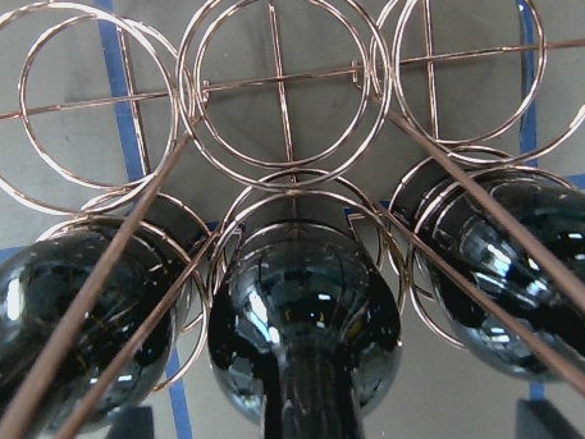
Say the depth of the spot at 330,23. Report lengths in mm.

~338 millimeters

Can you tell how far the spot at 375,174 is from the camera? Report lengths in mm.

~360 millimeters

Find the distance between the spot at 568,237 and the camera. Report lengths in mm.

~194 millimeters

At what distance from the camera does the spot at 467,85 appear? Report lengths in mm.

~350 millimeters

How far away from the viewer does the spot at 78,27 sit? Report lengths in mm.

~336 millimeters

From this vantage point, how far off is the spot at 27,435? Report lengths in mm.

~139 millimeters

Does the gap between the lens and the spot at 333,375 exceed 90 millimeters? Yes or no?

yes

